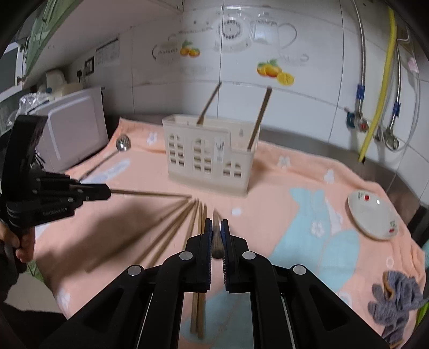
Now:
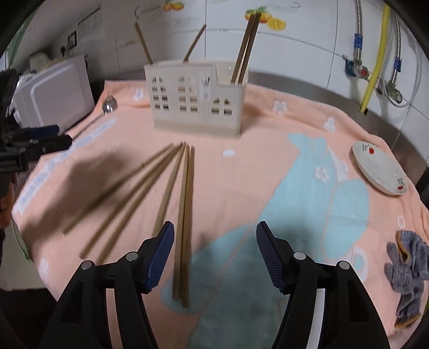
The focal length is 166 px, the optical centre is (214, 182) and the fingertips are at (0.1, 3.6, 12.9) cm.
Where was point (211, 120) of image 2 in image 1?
[222, 180]
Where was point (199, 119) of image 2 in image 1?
[211, 178]
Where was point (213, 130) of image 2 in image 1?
[223, 188]
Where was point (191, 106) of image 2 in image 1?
[205, 166]
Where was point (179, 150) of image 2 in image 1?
[193, 207]
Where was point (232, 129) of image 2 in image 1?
[240, 188]
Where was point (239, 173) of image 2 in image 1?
[245, 232]
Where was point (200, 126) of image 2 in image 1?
[212, 184]
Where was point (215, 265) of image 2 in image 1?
[224, 308]
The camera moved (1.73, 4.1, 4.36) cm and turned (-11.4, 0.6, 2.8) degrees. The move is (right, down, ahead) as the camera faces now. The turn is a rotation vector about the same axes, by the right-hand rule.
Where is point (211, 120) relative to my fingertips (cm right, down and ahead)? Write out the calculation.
In image 1: (222, 180)
Lens distortion: too large to triangulate
Estimated depth ≈ 28.8 cm
Right of the camera ≈ -0.5 cm
Down from the camera ≈ -11.4 cm
Offset = (right, down, depth) - fingertips = (-0.5, -11.4, 28.8) - (0.1, 3.6, 12.9) = (-0.6, -15.0, 15.9) cm
Between the fingers? no
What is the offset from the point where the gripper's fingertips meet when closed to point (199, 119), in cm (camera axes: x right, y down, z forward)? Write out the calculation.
In image 1: (211, 178)
Lens distortion: too large to triangulate
Estimated depth ≈ 29.1 cm
Right of the camera ≈ -2.7 cm
Down from the camera ≈ -11.8 cm
Offset = (right, down, depth) - fingertips = (-2.7, -11.8, 29.1) - (0.1, 3.6, 12.9) = (-2.8, -15.4, 16.2) cm
Between the fingers? no
